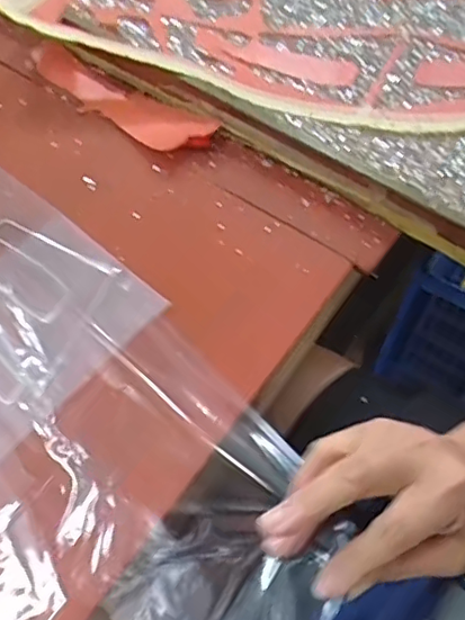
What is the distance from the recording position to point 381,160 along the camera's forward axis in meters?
0.615

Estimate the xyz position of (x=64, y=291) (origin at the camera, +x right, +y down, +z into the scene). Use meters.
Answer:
(-0.143, -0.015, 0.544)

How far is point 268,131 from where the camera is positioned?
61.5 centimetres

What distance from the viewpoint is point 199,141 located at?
62.4 centimetres

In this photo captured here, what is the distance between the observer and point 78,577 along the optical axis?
429 millimetres

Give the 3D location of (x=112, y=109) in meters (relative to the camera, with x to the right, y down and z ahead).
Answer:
(-0.124, -0.207, 0.657)

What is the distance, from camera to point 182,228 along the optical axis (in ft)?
1.931

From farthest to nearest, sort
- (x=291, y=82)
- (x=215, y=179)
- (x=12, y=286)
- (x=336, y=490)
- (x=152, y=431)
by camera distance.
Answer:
1. (x=291, y=82)
2. (x=215, y=179)
3. (x=12, y=286)
4. (x=152, y=431)
5. (x=336, y=490)

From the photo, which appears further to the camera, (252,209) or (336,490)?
(252,209)

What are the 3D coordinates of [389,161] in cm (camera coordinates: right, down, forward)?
(15.3, -14.5, 61.5)

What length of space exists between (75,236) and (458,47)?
0.459 meters

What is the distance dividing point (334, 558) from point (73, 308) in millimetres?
328

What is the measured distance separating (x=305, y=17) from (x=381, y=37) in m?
0.089

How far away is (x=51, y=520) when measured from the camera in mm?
450

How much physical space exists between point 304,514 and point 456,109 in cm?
49.8

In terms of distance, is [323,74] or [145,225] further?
[323,74]

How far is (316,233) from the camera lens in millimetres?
583

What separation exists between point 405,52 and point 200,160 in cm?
26.4

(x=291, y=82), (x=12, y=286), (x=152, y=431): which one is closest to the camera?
(x=152, y=431)

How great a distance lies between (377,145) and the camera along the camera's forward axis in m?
0.626

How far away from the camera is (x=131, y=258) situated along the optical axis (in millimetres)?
603

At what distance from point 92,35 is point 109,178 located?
0.529 feet

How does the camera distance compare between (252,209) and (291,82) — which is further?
(291,82)
